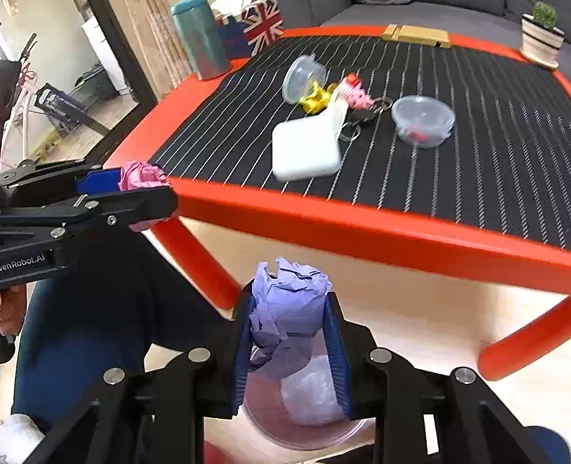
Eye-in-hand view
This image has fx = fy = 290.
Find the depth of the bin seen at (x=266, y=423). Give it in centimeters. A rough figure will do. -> around 38 centimetres
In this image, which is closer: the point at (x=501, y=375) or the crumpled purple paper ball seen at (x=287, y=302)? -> the crumpled purple paper ball seen at (x=287, y=302)
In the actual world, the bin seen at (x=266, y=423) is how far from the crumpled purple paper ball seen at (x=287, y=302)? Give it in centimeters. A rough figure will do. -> around 39 centimetres
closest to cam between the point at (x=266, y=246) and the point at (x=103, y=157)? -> the point at (x=266, y=246)
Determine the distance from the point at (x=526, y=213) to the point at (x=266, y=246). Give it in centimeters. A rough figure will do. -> around 67 centimetres
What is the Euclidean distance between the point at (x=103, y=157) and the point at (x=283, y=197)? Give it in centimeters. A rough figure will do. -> around 151 centimetres
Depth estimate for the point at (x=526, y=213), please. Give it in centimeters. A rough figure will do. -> around 17 centimetres
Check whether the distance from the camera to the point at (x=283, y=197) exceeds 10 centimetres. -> yep
